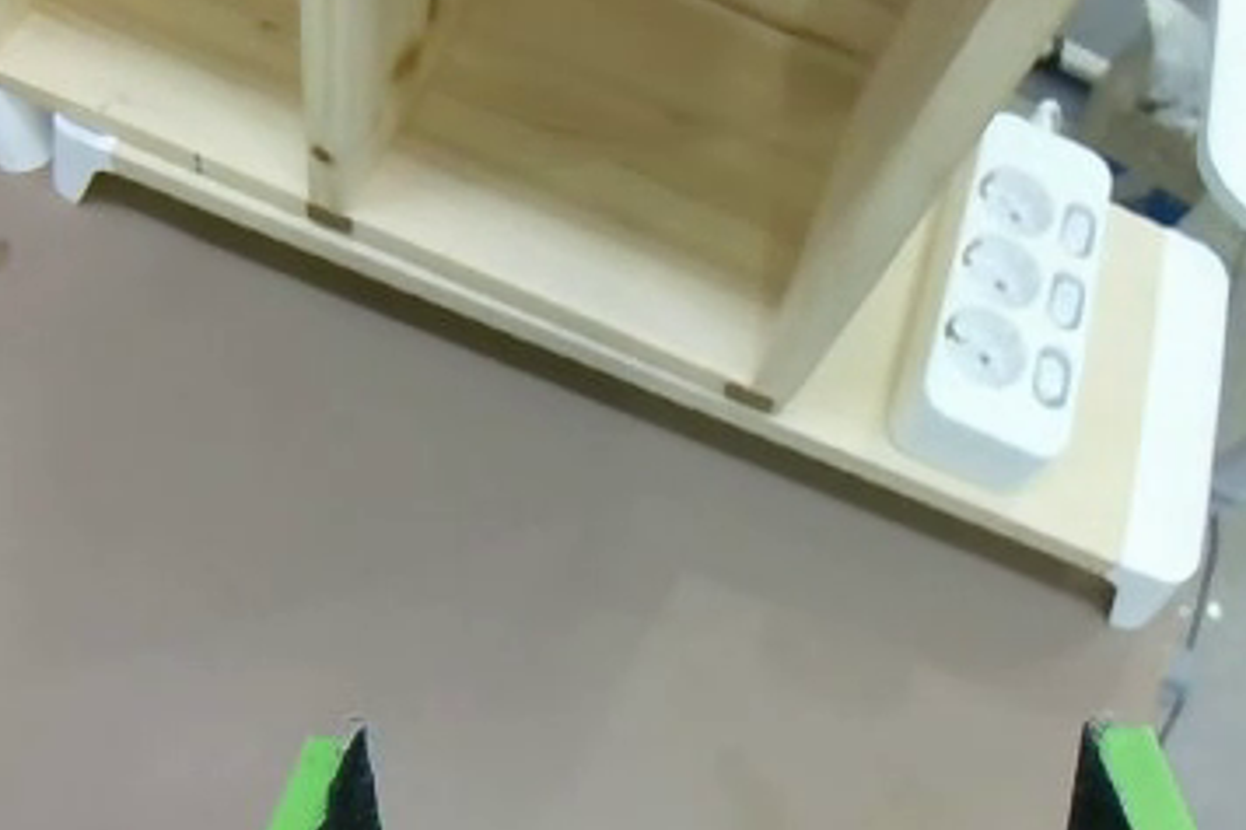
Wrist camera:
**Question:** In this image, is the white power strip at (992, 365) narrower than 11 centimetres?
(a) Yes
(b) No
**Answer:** a

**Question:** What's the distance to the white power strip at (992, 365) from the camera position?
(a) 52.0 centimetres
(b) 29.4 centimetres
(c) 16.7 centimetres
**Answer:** a

